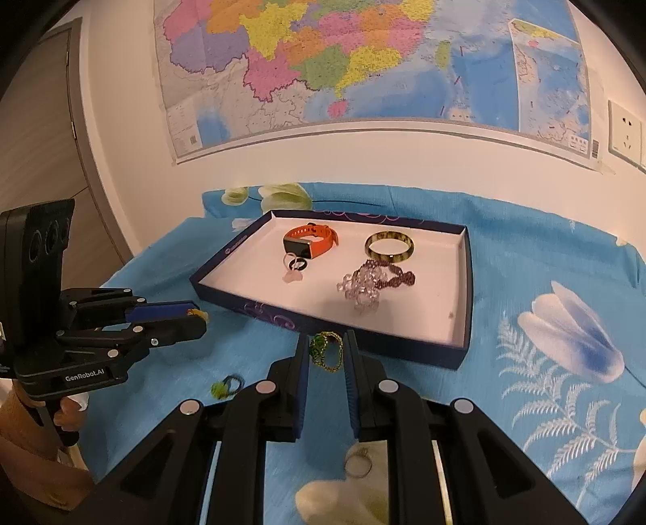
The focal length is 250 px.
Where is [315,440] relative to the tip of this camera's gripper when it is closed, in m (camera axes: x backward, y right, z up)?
(-0.016, -0.007, -0.074)

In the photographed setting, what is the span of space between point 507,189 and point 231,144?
524mm

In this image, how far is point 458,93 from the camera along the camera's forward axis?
22.8cm

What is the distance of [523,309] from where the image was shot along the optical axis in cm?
19.1

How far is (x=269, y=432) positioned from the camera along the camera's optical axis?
2.61 inches

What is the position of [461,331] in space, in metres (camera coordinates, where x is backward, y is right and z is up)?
(-0.179, 0.113, -0.043)

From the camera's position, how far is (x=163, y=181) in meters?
0.633

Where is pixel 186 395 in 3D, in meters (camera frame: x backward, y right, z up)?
(-0.180, -0.123, -0.104)

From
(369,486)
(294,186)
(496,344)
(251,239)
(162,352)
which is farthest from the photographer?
(294,186)

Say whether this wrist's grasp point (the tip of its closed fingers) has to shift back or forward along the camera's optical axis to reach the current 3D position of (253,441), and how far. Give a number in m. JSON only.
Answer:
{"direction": "back", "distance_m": 0.074}

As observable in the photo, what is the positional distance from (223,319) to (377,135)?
1.092 feet

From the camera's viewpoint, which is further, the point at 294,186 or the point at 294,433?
the point at 294,186

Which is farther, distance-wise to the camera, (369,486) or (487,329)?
(487,329)

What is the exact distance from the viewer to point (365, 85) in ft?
0.915

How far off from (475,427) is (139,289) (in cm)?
43.4

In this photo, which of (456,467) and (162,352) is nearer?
(456,467)

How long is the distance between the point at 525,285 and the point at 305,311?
250 mm

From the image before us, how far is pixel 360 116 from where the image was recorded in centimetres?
31.6

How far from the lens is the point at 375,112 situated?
0.302 meters

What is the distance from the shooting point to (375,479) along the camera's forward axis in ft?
0.380

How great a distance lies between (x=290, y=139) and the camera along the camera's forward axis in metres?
0.392

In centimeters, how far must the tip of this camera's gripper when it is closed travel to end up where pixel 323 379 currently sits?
6.8

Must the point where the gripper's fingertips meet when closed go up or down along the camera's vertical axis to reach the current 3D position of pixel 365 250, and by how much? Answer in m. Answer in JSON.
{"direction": "up", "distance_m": 0.072}

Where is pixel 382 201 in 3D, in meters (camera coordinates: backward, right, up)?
(-0.365, 0.090, 0.121)

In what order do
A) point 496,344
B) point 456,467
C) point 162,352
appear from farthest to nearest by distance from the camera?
point 162,352 → point 496,344 → point 456,467

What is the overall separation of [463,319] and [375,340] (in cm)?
8.2

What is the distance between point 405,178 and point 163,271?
0.421m
